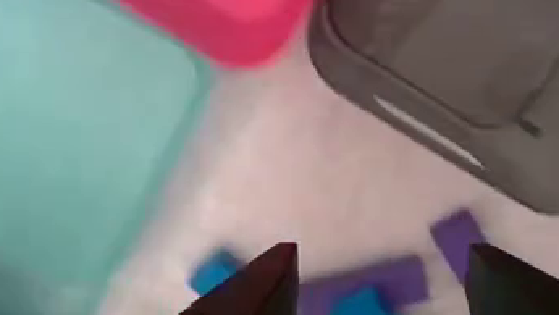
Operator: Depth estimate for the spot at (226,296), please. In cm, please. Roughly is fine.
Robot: 8 cm
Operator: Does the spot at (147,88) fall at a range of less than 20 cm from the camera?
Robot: no
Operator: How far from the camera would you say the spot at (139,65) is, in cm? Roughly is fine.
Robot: 27 cm
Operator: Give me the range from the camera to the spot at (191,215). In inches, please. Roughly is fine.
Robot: 12 in
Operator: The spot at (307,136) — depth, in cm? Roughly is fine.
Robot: 28 cm
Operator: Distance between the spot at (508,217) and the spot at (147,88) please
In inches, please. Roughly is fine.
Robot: 8 in
